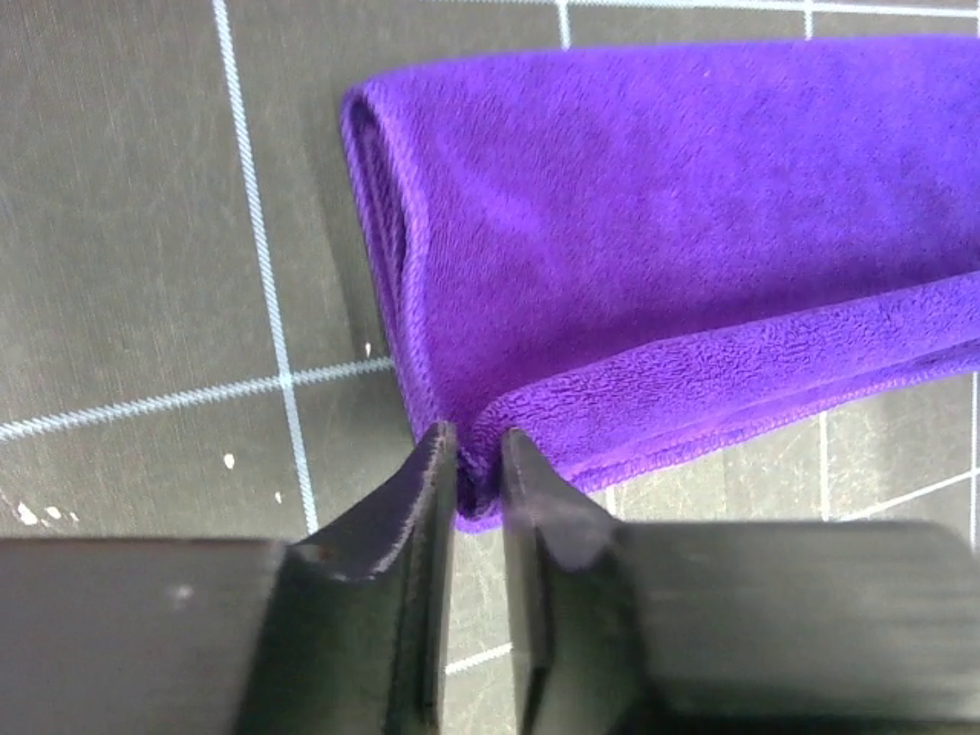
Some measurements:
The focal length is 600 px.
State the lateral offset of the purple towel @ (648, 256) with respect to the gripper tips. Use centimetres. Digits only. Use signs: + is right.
5.6
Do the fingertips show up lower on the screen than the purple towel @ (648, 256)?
yes
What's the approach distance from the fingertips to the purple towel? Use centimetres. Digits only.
7.3
